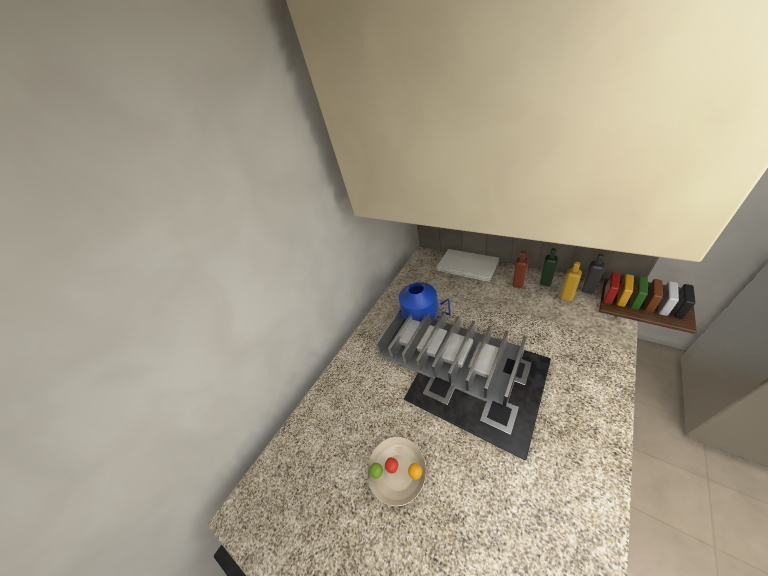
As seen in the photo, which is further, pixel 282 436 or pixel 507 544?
pixel 282 436

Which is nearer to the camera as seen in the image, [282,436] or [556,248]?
[282,436]

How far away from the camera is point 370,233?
6.725 feet

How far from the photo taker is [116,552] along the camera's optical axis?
1126 millimetres

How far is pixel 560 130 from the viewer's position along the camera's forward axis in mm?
859

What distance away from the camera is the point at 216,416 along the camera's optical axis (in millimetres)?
1356

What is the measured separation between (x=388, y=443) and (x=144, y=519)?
1.069 meters

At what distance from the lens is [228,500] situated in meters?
1.333

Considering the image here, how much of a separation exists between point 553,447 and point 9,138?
6.661 ft

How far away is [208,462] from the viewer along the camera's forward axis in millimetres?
1378

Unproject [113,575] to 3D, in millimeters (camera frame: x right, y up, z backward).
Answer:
(-1093, -1161, -1137)

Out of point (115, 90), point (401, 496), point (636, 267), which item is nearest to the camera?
point (115, 90)

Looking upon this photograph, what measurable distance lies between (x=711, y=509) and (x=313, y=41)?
3110mm

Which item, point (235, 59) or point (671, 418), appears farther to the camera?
point (671, 418)

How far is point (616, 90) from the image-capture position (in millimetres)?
741

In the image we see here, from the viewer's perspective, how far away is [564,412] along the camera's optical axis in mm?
1295

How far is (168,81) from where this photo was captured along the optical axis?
3.025ft

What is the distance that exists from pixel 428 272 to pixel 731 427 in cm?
196.9

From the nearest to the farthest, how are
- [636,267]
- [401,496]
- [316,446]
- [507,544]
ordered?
[507,544], [401,496], [316,446], [636,267]

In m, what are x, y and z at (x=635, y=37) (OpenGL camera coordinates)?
(0.595, 0.593, -0.666)

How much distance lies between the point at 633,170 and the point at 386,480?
4.801 ft

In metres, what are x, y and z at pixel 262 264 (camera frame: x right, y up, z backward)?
(-0.592, 0.114, -1.370)

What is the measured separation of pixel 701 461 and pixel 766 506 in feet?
0.905
